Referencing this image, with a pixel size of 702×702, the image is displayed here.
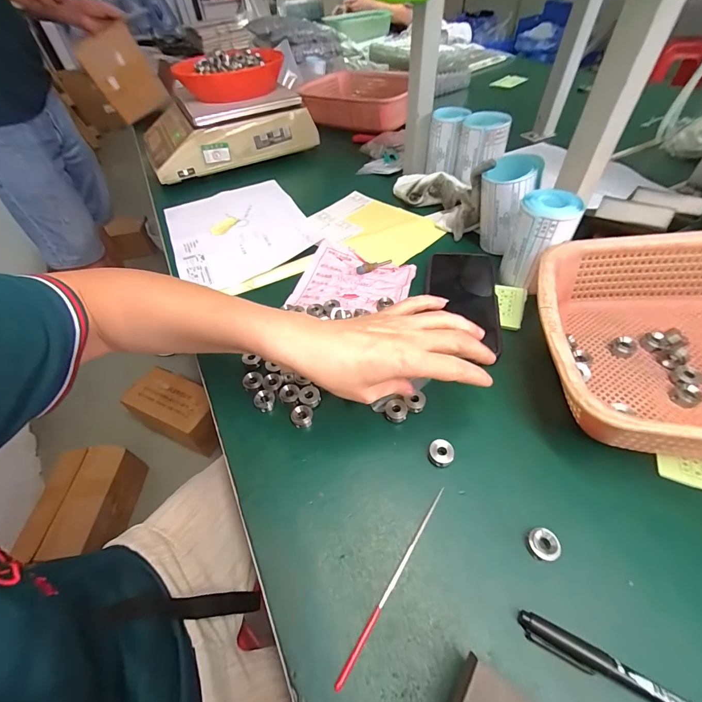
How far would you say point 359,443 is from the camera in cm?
30.0

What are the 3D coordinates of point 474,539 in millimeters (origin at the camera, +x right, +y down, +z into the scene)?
(89, 135, 249)

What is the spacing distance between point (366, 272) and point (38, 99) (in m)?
0.95

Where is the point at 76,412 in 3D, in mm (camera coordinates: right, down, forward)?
(-925, 206, 1153)

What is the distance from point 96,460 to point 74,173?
2.879ft

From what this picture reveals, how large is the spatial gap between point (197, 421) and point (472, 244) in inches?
33.46

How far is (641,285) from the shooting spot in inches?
14.03

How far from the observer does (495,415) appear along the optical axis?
0.31 meters

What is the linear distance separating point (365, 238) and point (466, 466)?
35.8 centimetres

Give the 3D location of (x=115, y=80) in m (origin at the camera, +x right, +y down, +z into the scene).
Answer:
(-0.552, -0.634, 0.792)

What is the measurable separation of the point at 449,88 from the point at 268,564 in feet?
3.86

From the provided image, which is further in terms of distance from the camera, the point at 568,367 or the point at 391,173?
the point at 391,173

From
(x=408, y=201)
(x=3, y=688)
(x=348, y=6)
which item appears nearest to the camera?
(x=3, y=688)

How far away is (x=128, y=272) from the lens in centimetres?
28.3

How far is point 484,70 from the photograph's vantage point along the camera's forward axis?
1052 millimetres

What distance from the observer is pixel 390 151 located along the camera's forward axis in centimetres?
66.6

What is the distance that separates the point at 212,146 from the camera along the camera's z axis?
0.61 meters

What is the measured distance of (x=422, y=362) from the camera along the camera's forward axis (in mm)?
232

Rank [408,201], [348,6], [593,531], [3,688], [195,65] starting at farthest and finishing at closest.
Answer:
[348,6] > [195,65] > [408,201] > [593,531] > [3,688]

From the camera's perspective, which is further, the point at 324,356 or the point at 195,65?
the point at 195,65

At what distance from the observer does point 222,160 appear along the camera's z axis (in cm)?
63.7

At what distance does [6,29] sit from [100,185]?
0.55 m

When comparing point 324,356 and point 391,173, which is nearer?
point 324,356
